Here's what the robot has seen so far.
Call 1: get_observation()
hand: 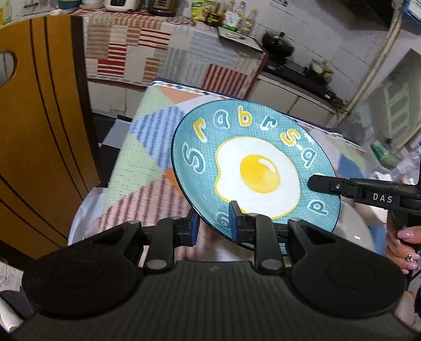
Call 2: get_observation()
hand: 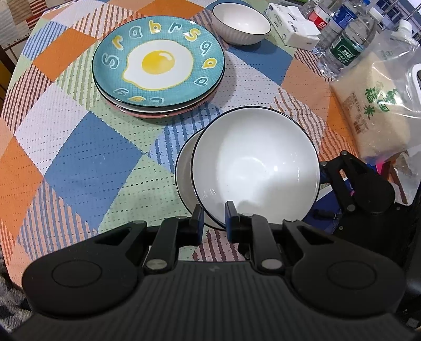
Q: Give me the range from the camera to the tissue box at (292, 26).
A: roughly 34.9 centimetres
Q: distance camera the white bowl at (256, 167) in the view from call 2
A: roughly 19.7 centimetres
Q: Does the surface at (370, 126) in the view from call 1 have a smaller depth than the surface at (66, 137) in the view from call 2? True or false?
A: false
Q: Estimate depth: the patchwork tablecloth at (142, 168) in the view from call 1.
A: roughly 27.3 centimetres
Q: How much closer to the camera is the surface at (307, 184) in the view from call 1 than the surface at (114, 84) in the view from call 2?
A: 4.1 centimetres
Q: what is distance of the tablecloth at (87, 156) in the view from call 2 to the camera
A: roughly 23.4 centimetres
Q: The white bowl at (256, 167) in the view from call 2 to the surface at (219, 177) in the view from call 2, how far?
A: roughly 4.2 centimetres
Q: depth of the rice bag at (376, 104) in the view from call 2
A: roughly 25.3 centimetres
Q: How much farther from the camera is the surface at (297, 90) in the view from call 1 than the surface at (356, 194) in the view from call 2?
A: 107.6 centimetres
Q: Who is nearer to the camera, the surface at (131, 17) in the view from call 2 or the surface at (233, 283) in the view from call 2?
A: the surface at (233, 283) in the view from call 2
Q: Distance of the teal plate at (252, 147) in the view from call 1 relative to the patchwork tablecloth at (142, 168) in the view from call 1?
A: roughly 16.3 centimetres
